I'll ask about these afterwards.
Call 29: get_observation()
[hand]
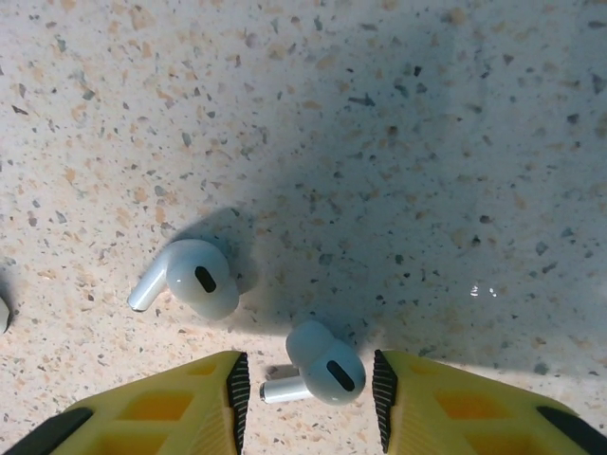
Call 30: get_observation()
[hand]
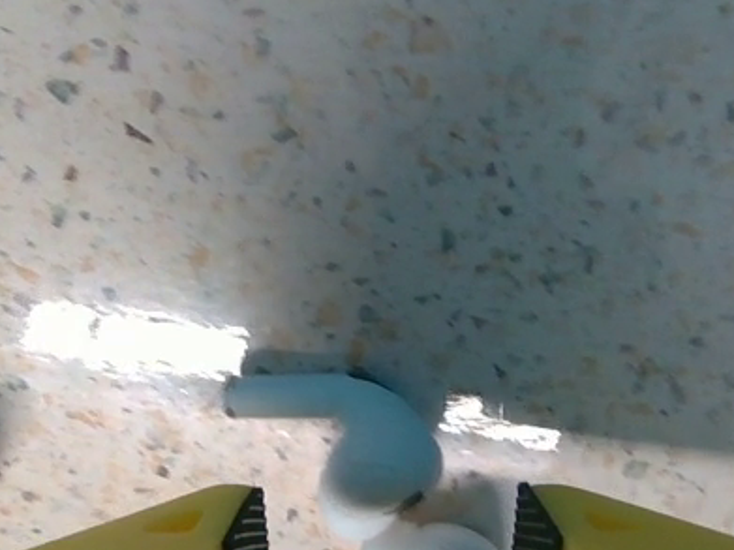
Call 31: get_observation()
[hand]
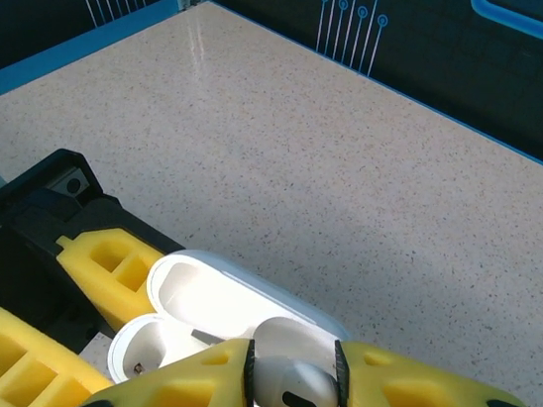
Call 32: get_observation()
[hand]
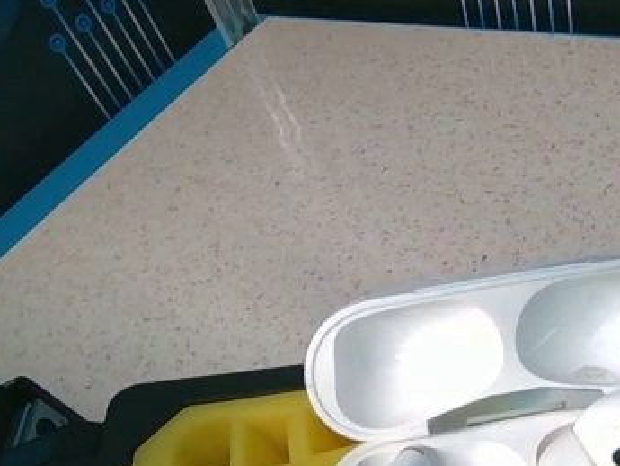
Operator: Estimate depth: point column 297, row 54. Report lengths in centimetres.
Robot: Looks like 76.7 cm.
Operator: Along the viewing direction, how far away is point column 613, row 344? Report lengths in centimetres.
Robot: About 10.6 cm from the camera.
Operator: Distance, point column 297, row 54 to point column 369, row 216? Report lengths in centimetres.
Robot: Best guess: 29.6 cm.
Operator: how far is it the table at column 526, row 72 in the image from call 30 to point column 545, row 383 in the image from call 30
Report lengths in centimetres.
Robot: 4.4 cm or so.
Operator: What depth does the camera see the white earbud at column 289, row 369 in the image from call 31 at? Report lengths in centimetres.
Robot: I'd estimate 8.3 cm.
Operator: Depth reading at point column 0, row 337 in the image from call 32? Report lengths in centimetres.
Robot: 58.8 cm, roughly.
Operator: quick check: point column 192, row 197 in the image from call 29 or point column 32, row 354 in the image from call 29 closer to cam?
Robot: Point column 192, row 197 in the image from call 29 is the nearer one.
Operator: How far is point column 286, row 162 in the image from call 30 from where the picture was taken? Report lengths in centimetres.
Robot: I'd say 10.0 cm.
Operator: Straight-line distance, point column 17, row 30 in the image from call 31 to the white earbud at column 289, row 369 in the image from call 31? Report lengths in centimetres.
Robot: ~75.7 cm
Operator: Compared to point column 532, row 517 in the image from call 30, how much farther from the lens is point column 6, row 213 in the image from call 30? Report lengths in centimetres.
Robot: 2.2 cm more distance.
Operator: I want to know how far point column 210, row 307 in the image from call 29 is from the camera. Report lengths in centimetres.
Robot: 9.5 cm or so.
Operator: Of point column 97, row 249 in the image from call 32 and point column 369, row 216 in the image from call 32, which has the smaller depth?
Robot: Point column 369, row 216 in the image from call 32, it seems.
